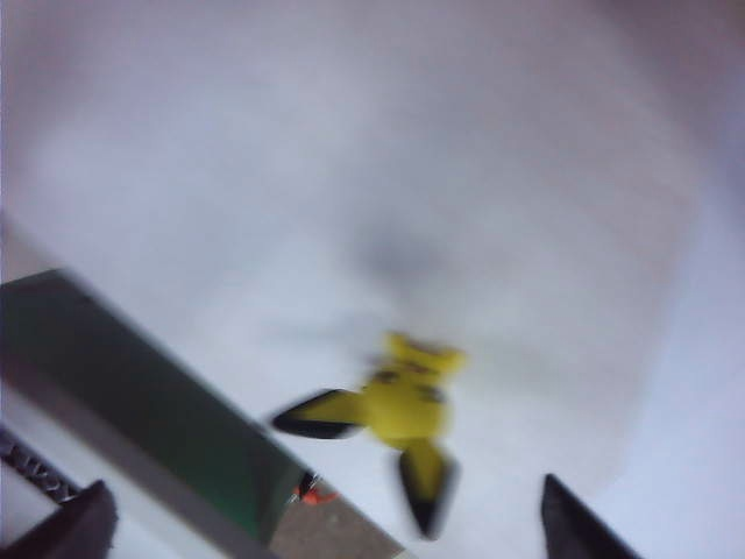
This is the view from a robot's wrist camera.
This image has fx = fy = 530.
> Is the target, the black-eared doll seen at <406, 407>, left or right of where the fingers are?
Going by the photo, right.
> how much further forward from the gripper tips to the black-eared doll seen at <406, 407>
It's 2.7 in.
